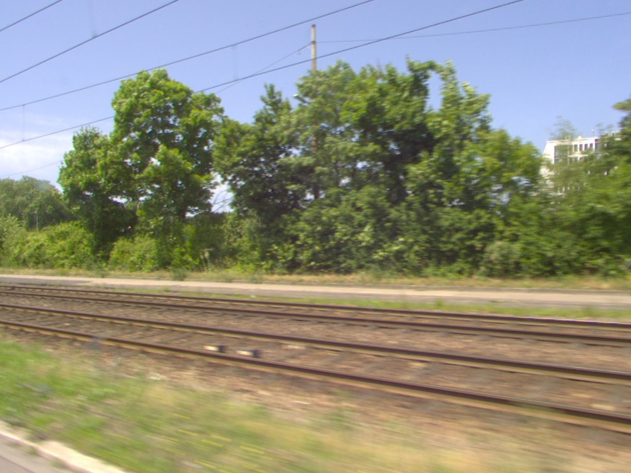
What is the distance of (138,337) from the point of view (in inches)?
370

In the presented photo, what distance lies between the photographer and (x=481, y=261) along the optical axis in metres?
18.3

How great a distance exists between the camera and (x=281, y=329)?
953 centimetres

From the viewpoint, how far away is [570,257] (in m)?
15.8

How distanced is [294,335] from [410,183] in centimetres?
1232

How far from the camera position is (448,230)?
726 inches

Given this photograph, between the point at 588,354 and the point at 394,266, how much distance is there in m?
13.4

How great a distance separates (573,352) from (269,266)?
1860cm

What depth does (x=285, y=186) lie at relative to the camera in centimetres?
2329

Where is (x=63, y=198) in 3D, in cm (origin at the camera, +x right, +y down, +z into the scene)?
(-1685, -239, 3541)

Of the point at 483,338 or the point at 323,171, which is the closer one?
the point at 483,338

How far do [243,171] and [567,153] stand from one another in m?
14.0

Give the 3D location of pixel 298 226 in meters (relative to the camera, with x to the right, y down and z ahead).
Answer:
(-0.75, -0.41, 23.07)

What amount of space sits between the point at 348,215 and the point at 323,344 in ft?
44.4

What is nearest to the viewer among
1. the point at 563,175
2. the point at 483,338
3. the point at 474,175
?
the point at 483,338

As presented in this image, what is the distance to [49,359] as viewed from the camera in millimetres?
6640

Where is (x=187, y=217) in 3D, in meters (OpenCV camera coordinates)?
(-7.59, -1.10, 30.82)

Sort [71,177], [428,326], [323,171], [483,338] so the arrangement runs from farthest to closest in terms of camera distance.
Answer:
[71,177] → [323,171] → [428,326] → [483,338]

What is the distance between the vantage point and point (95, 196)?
3475 centimetres

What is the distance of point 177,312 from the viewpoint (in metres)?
12.7

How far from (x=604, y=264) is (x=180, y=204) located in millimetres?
21640

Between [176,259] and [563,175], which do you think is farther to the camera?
[176,259]

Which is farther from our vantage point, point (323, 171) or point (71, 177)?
point (71, 177)
